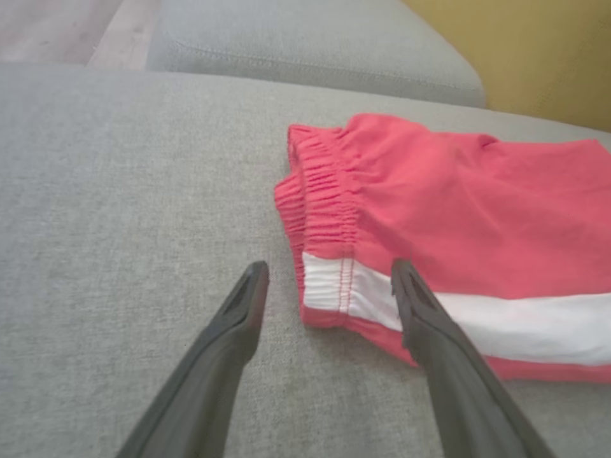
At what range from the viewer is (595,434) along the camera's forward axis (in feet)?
0.393

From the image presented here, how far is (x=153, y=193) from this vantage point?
16.8 centimetres

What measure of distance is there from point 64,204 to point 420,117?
0.279 m

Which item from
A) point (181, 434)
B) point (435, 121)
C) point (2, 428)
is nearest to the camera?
point (181, 434)

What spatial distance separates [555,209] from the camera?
137 millimetres

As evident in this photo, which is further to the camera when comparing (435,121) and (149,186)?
(435,121)

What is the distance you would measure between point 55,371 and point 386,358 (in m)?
0.123

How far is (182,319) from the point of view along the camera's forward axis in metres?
0.126

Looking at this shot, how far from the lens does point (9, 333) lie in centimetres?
11.4

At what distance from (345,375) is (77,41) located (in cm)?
138.1

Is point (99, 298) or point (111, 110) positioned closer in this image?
point (99, 298)

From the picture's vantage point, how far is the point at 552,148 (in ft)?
0.623

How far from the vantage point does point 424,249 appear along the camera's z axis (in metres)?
0.114

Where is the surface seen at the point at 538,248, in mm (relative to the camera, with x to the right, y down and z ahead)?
(106, 9, 133)

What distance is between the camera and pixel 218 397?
6.5 cm

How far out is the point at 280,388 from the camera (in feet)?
0.377

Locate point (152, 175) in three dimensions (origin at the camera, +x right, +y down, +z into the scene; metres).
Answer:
(-0.083, -0.029, 0.177)

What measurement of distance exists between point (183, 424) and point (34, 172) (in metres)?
0.175

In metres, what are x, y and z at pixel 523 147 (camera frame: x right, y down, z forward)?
(0.143, -0.054, 0.194)

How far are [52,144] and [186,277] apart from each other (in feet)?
0.408

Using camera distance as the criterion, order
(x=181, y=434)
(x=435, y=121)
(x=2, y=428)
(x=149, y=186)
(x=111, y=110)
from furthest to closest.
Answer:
(x=435, y=121), (x=111, y=110), (x=149, y=186), (x=2, y=428), (x=181, y=434)

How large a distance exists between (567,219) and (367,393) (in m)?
0.122
